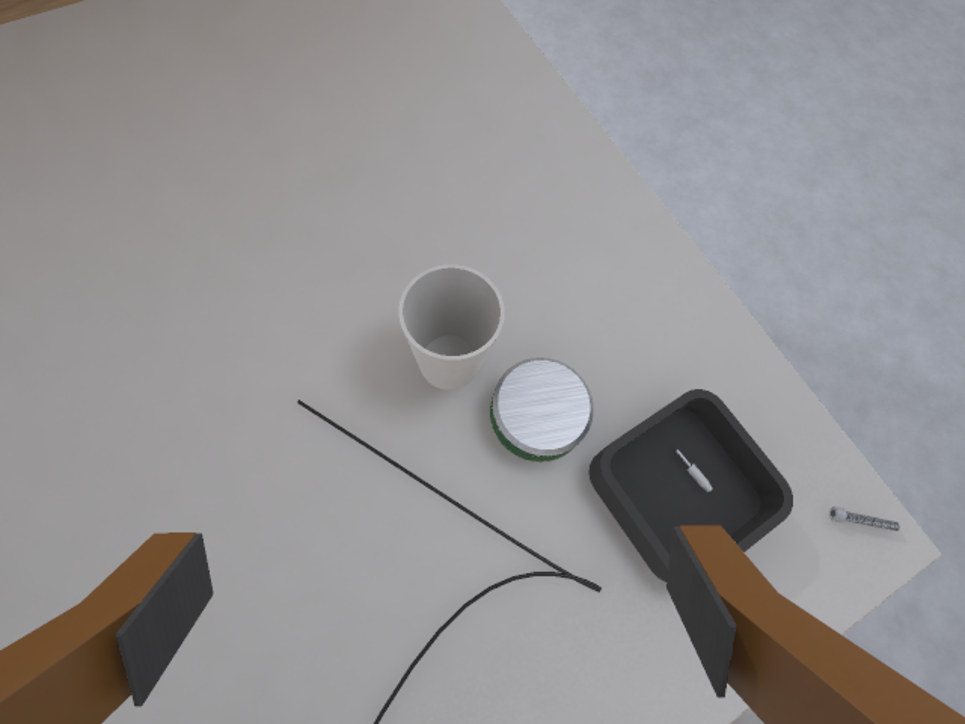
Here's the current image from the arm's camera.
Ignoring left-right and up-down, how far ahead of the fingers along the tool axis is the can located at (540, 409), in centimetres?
Estimated 31.5 cm.
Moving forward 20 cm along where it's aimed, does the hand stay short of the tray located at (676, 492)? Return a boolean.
True
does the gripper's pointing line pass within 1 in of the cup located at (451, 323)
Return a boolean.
False
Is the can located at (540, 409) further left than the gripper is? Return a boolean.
False
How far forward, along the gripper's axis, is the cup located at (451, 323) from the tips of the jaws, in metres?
0.369 m ahead.
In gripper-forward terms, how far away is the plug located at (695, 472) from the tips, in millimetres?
The plug located at (695, 472) is 311 mm ahead.
